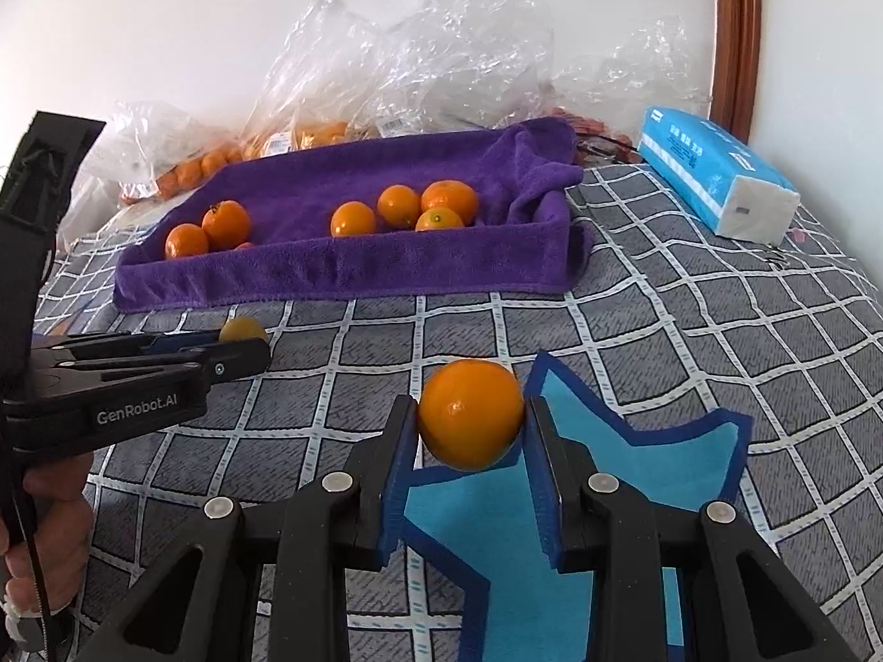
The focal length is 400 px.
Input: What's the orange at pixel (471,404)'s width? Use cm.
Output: 2.9 cm or so.
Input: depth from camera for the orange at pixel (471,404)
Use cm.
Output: Its depth is about 10.2 cm.
